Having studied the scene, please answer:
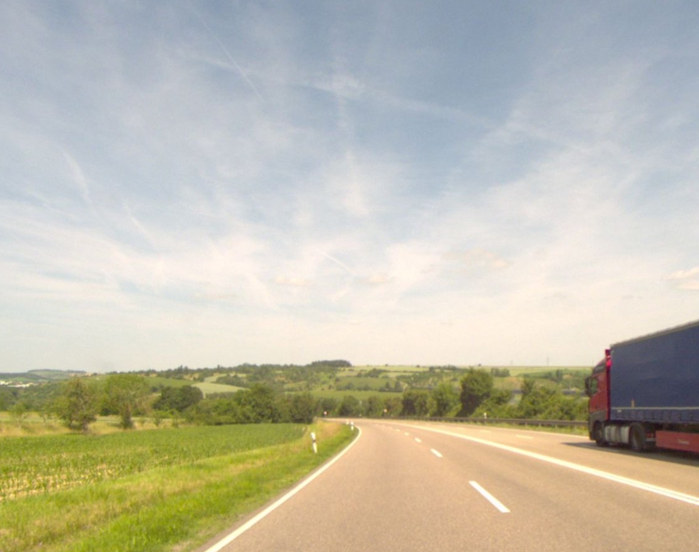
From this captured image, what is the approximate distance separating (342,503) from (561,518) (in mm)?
4212

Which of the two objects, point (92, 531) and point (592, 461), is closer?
point (92, 531)

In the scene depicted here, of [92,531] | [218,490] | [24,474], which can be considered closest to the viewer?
[92,531]

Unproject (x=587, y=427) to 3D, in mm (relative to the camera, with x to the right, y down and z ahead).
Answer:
(16516, 10274, 37345)

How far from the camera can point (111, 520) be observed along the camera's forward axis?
919 centimetres

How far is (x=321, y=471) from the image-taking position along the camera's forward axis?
1697 centimetres

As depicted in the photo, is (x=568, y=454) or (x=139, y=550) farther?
(x=568, y=454)

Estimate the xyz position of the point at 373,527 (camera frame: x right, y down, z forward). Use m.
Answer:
(0.35, 3.64, 7.80)

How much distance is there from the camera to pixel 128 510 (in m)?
9.83

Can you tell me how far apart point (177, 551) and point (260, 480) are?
6904mm

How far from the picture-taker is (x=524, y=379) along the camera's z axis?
58.4 metres

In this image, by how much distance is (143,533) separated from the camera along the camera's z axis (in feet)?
24.9

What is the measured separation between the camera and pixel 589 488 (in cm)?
1082

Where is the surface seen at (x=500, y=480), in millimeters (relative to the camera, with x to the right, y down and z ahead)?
(3617, 4790, 12735)

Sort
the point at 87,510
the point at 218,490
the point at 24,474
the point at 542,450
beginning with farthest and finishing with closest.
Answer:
the point at 542,450, the point at 24,474, the point at 218,490, the point at 87,510

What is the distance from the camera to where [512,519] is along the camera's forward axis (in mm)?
8033

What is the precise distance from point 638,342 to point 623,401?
2551mm

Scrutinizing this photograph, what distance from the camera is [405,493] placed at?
446 inches

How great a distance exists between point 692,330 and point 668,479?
561cm

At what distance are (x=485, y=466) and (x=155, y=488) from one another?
9191 millimetres

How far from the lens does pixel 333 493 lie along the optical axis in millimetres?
11678

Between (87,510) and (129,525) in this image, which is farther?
(87,510)

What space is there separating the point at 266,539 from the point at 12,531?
389 centimetres
